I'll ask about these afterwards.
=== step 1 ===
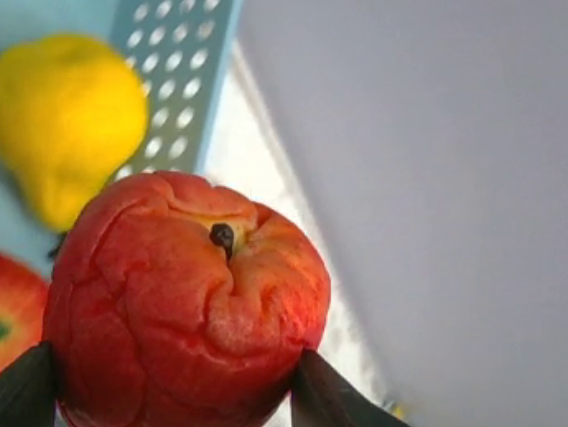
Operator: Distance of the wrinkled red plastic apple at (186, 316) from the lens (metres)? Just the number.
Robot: 0.12
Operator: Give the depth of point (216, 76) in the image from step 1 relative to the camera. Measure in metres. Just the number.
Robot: 0.31
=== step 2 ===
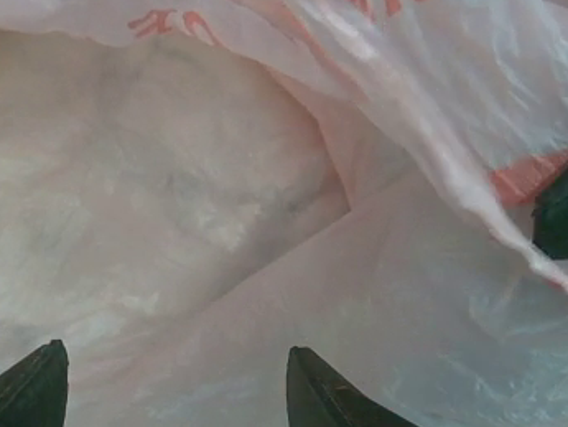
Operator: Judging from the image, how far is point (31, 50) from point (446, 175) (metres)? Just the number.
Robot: 0.19
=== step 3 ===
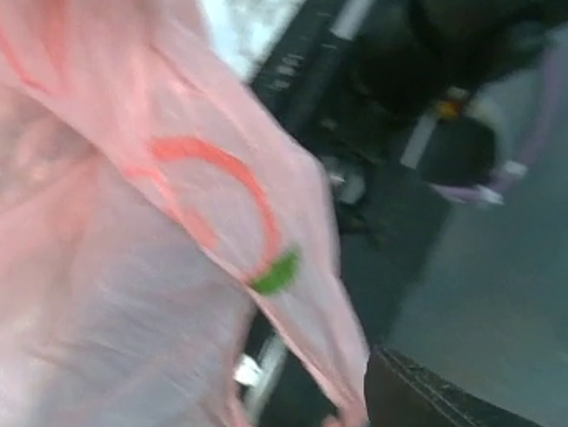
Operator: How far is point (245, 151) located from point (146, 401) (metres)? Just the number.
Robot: 0.13
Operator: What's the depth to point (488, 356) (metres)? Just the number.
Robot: 0.42
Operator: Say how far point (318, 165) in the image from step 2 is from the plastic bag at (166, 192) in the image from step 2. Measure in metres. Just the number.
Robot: 0.07
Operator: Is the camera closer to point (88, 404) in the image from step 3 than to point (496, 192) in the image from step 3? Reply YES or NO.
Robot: YES
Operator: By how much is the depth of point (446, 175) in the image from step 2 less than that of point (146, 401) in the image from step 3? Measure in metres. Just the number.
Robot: 0.17
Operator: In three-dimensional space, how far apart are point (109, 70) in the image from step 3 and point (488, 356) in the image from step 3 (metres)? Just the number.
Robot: 0.30
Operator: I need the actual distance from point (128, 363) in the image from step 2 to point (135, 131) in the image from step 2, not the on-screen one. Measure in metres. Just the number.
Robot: 0.09
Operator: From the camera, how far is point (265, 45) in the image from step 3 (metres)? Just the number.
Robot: 0.42
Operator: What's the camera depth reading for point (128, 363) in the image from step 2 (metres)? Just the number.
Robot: 0.24
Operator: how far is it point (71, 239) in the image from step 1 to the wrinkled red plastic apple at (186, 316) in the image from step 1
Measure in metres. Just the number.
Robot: 0.03
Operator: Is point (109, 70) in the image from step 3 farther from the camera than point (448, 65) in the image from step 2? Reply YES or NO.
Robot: YES
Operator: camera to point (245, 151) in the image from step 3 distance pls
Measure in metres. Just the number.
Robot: 0.25
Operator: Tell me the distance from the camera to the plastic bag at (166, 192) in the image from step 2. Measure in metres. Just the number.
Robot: 0.26
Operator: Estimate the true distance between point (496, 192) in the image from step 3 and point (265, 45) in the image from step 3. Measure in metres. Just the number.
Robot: 0.19
